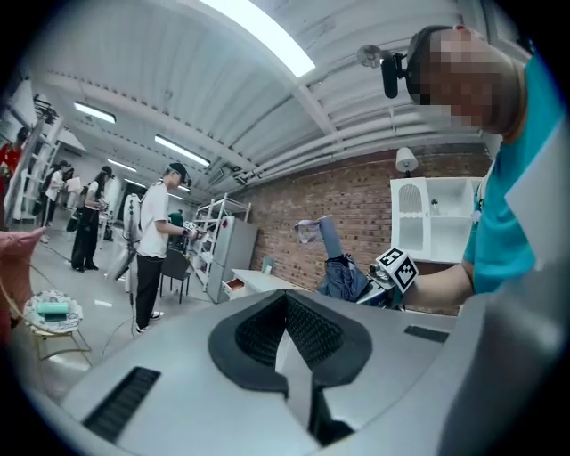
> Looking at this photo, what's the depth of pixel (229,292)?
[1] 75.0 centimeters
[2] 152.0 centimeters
[2]
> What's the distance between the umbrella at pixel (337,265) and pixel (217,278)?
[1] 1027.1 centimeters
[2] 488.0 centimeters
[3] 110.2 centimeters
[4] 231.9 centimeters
[4]
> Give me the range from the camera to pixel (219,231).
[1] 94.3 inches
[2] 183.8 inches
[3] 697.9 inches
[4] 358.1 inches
[1]
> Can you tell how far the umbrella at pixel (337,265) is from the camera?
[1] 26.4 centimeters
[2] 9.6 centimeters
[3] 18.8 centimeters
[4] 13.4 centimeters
[1]
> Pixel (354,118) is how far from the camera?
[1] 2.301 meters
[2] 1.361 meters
[2]
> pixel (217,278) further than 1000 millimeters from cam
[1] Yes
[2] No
[1]
